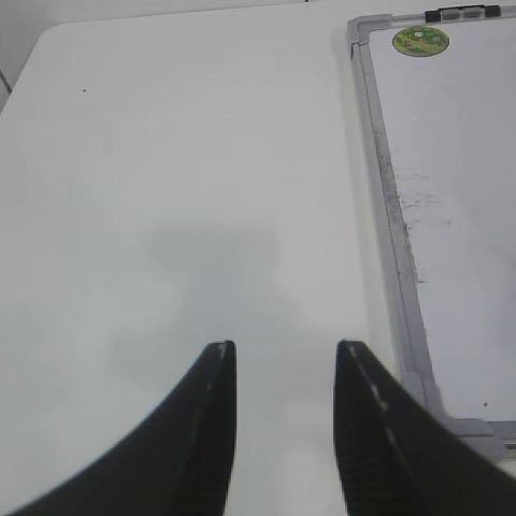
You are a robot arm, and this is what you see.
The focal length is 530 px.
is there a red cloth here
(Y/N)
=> N
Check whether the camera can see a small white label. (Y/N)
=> N
